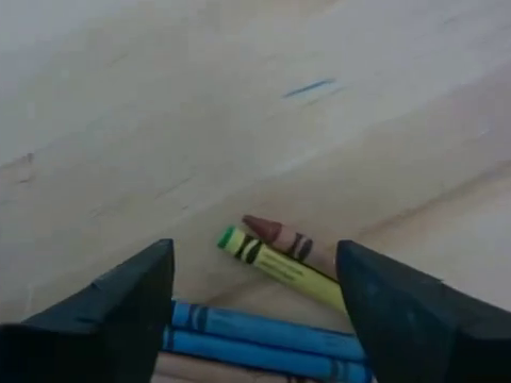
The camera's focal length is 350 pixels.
> Splitting the photo down the middle, which half would be safe to throw away if the brown crayon at <176, 366> is needed, right or left?
right
> Which vertical line of a 3x3 composition grid lies farther from the brown crayon at <176, 366>: right or left?
right
